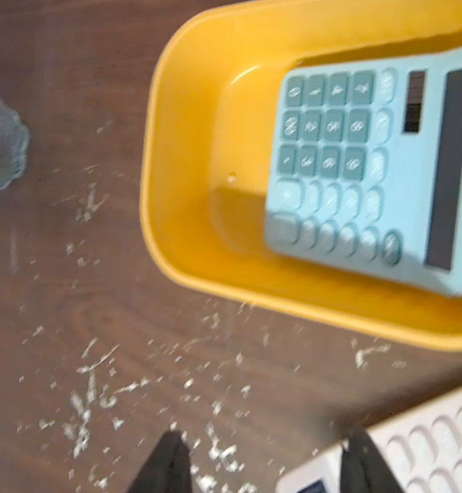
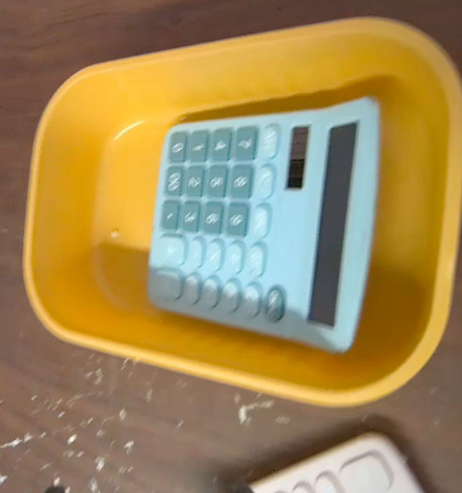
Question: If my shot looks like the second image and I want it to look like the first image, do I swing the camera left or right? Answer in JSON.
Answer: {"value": "left"}

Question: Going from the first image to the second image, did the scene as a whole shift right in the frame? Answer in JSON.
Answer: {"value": "no"}

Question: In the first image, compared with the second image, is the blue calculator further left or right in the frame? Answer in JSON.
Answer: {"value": "right"}

